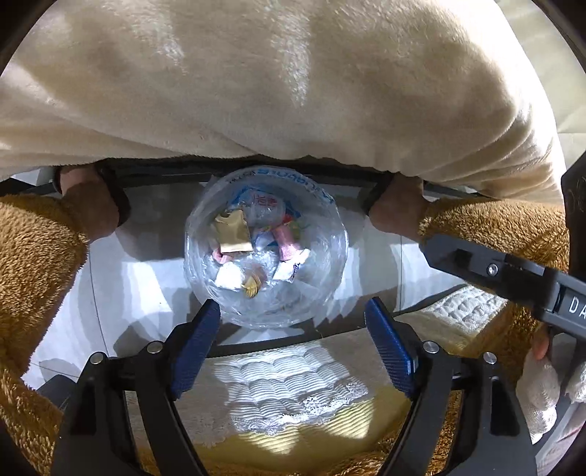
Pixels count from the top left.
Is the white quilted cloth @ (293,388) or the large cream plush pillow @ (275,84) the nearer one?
The large cream plush pillow.

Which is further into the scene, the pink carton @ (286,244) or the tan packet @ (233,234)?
The pink carton.

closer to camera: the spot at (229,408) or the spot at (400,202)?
The spot at (229,408).

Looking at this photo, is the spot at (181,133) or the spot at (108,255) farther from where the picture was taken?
The spot at (108,255).

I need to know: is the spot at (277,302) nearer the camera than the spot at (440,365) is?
No.

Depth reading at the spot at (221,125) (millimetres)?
97 mm.

